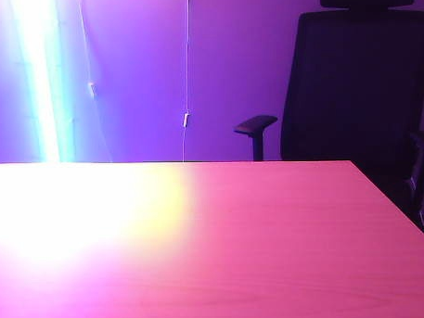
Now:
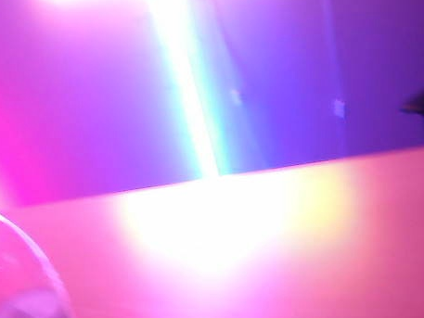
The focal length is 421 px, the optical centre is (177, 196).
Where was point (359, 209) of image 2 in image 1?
[188, 207]
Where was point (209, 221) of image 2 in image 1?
[43, 204]
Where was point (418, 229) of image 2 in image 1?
[233, 228]
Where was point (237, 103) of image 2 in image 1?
[91, 96]
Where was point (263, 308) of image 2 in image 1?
[87, 292]
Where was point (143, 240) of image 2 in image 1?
out of view
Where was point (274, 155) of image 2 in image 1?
[121, 154]
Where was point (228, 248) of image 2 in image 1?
[60, 233]
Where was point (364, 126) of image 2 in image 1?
[204, 140]
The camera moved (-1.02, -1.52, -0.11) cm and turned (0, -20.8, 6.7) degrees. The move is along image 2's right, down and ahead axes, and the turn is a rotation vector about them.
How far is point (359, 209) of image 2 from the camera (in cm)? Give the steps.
Match in image 1: (188, 207)
Lens distortion: small
Without the rotation = (188, 207) rotated by (0, 20.8, -6.7) degrees = (351, 197)
Shift in y = 197 − 209 = -12 px
Pixels from centre = 197 − 196 = 1 px
Depth = (focal length × move down − pixels from centre × move ahead) ÷ shift = (421 × (-1.52) − 1 × (-0.11)) ÷ (-12) = (-639.92 − (-0.11)) ÷ (-12) = -639.81 ÷ (-12) = 53.3 cm
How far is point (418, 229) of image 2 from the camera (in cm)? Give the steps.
Match in image 1: (233, 228)
Lens distortion: small
Without the rotation = (233, 228) rotated by (0, 20.8, -6.7) degrees = (408, 215)
Shift in y = 215 − 229 = -14 px
Pixels from centre = 215 − 196 = 19 px
Depth = (focal length × move down − pixels from centre × move ahead) ÷ shift = (421 × (-1.52) − 19 × (-0.11)) ÷ (-14) = (-639.92 − (-2.09)) ÷ (-14) = -637.83 ÷ (-14) = 45.6 cm
